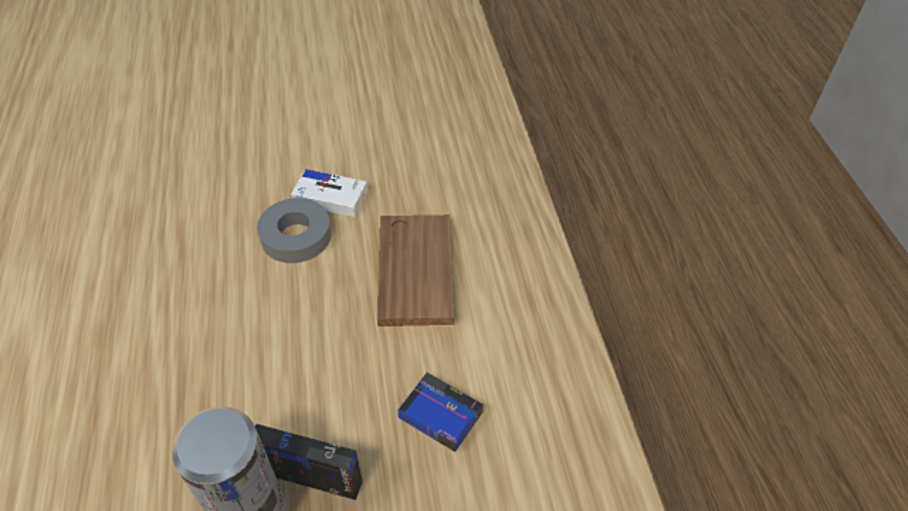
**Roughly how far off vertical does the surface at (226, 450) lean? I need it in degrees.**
90

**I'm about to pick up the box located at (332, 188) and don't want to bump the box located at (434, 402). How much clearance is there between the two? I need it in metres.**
0.209

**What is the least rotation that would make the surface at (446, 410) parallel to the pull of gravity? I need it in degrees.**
90

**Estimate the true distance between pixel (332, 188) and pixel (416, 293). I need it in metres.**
0.163

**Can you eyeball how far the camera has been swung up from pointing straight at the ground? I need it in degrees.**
40

